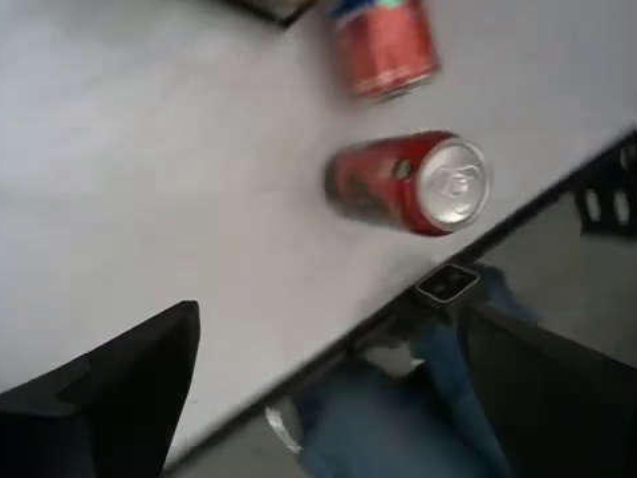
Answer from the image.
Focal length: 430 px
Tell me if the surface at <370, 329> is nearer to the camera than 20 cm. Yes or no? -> No
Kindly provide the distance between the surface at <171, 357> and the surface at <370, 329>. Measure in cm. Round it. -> About 33 cm
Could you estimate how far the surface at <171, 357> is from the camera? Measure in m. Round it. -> About 0.08 m
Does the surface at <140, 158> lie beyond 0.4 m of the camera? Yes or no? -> No
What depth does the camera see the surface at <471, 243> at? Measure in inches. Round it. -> About 17 in
